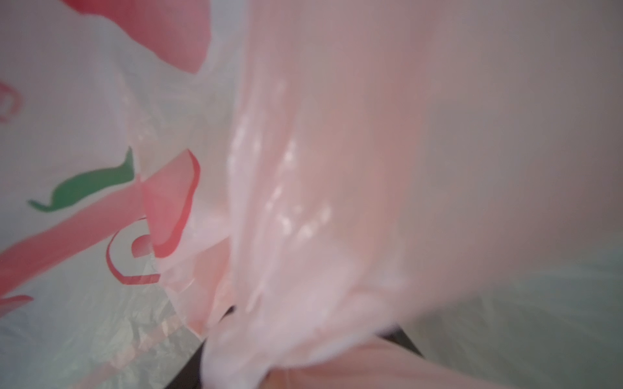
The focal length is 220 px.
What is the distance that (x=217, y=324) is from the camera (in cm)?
8.1

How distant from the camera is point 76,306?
7.91 inches

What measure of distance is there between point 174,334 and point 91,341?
92 mm

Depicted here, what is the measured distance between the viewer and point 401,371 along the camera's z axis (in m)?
0.063

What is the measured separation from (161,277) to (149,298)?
21mm

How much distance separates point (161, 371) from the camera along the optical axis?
0.559 ft

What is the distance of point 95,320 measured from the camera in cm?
19.3

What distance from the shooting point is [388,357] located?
0.068 m

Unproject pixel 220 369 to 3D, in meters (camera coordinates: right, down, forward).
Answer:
(-0.027, 0.052, 0.069)

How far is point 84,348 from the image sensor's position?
193 millimetres

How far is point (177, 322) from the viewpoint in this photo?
0.548ft

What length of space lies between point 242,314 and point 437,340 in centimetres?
12.3

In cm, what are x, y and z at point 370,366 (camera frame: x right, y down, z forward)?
(1.9, 5.0, 6.6)

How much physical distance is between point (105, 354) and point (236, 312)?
19.4cm

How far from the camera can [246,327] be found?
98 millimetres

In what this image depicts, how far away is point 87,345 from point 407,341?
27.1 centimetres

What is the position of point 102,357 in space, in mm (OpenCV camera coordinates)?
(-177, 134, 188)
